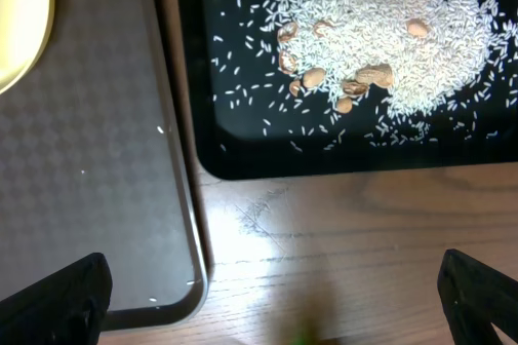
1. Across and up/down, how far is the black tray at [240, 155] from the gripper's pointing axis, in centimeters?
It's 2.4 centimeters to the left and 4.5 centimeters down in the gripper's frame.
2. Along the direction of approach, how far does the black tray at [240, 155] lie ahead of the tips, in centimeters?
18.8 centimeters from the fingertips.
